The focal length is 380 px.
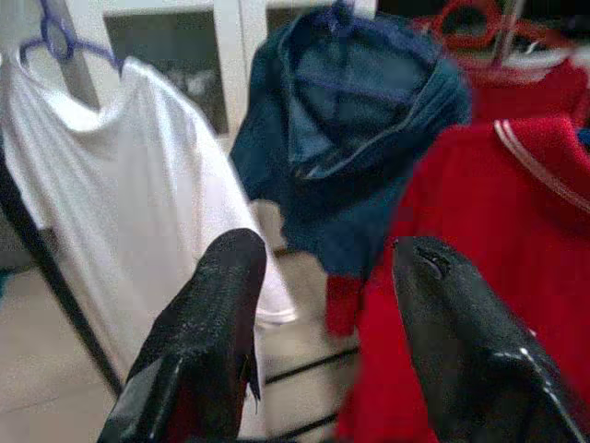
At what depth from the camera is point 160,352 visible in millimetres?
60

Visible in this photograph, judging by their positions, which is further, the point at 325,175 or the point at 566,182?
the point at 325,175

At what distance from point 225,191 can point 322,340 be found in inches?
29.75

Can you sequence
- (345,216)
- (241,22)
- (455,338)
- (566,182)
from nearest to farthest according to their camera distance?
(455,338)
(566,182)
(345,216)
(241,22)

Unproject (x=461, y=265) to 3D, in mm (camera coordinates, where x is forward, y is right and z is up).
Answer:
(76, 33, -9)

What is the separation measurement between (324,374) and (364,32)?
31.33 inches

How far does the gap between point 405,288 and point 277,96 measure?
0.46 meters

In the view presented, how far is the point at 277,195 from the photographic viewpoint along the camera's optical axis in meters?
0.60

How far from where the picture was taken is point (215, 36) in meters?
0.84

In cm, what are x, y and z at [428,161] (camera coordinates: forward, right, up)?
(38.6, 13.5, 6.2)

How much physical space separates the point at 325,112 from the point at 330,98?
19mm

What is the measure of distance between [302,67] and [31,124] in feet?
1.05

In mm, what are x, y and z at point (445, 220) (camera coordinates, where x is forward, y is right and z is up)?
(369, 146, 2)

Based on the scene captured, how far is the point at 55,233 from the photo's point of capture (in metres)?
0.45

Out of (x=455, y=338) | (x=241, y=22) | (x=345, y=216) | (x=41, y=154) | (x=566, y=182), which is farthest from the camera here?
(x=241, y=22)

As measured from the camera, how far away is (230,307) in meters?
0.07

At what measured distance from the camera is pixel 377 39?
45.3cm

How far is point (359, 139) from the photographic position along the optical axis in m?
0.51

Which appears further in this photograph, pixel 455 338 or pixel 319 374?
pixel 319 374

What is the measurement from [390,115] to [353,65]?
79 millimetres

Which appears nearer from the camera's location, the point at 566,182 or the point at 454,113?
the point at 566,182

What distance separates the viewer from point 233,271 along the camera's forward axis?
7.5 centimetres

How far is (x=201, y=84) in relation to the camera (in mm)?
886
